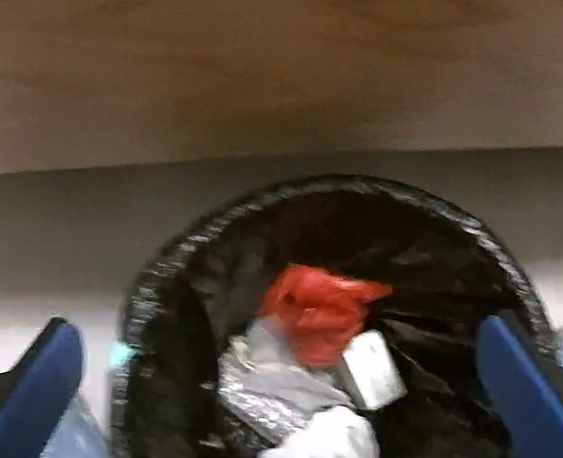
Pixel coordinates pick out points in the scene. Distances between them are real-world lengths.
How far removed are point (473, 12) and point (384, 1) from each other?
4.3cm

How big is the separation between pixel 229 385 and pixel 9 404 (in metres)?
0.381

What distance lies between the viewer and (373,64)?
23.4cm

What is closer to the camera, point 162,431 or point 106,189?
point 162,431

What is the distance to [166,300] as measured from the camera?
0.297 meters

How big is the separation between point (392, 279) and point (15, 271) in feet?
1.396

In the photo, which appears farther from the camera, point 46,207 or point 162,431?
point 46,207

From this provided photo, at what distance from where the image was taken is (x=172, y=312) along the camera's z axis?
30.4cm

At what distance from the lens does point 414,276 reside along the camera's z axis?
1.263ft

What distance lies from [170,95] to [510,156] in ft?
1.678

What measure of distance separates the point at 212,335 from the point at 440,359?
0.190 meters

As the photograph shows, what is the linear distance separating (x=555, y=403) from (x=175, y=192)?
0.537 meters

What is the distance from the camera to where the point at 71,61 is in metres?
0.208

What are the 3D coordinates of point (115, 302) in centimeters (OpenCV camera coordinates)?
(-18.4, 8.4, 54.4)

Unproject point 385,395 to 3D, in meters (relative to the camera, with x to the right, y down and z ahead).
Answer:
(0.098, 0.159, 0.462)

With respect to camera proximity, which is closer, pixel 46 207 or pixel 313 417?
pixel 313 417

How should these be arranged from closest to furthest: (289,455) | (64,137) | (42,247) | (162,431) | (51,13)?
1. (51,13)
2. (64,137)
3. (162,431)
4. (289,455)
5. (42,247)

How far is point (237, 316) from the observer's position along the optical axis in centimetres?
42.4

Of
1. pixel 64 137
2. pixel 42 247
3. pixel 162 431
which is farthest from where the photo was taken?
pixel 42 247

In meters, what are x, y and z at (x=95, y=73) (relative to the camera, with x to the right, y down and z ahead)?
(-0.087, -0.071, 0.219)

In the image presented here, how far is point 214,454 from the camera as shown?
38.2 cm

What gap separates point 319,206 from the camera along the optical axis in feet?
1.105

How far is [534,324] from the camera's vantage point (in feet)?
0.995
